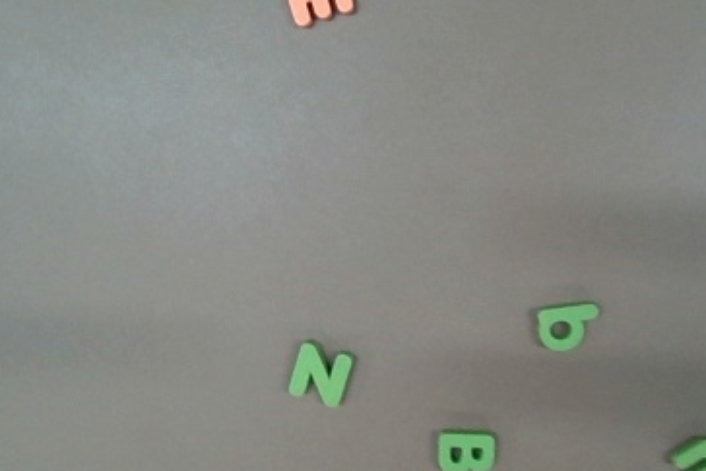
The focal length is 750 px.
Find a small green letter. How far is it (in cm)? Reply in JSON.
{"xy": [313, 367], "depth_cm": 41.8}
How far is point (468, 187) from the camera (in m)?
0.408
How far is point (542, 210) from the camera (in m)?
0.409
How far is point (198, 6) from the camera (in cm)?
39.6
